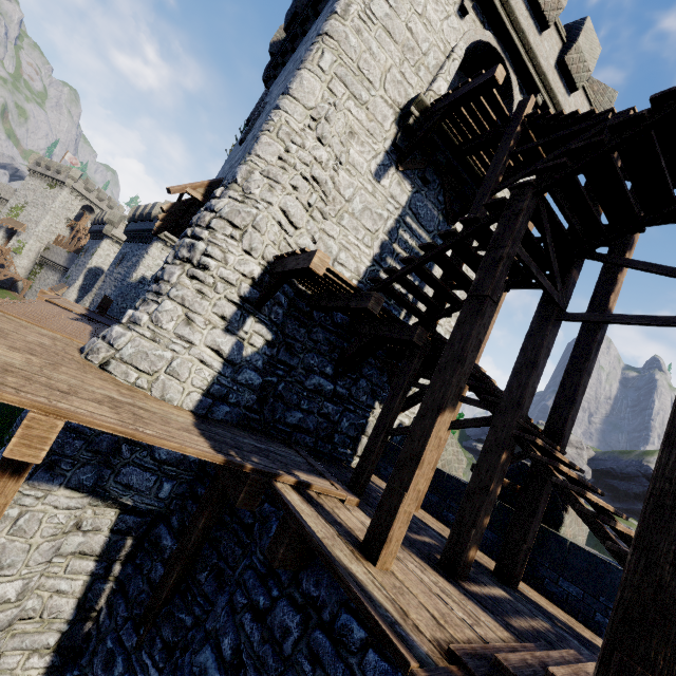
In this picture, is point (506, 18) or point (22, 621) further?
point (506, 18)

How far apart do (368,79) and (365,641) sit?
1084 cm

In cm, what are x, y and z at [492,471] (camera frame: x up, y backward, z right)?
(-190, -480, 220)

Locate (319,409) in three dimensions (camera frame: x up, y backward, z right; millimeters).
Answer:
(-1770, -8391, -459)

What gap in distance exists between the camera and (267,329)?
24.3 ft

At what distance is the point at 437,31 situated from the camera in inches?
376

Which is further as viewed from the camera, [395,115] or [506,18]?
[506,18]

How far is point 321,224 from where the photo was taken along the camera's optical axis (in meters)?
8.19

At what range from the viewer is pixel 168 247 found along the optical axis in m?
30.9

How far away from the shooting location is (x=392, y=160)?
9.18m

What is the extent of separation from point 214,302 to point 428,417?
182 inches

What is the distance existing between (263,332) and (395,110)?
275 inches

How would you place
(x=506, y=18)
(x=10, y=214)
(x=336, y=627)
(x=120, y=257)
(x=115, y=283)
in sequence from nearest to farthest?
1. (x=336, y=627)
2. (x=506, y=18)
3. (x=115, y=283)
4. (x=120, y=257)
5. (x=10, y=214)

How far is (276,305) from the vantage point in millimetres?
7477

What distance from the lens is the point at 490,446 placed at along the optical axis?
196 inches

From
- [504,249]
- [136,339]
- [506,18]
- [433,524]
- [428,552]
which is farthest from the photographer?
[506,18]

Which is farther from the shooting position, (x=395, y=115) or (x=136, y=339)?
(x=395, y=115)

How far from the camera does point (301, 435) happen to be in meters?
8.05

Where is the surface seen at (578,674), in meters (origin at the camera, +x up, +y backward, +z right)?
(-2.38, -2.39, 1.70)

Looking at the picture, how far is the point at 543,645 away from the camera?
359cm

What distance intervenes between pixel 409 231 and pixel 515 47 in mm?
7320

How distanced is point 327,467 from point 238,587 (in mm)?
3345

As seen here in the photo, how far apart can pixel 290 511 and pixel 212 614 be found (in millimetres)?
1968
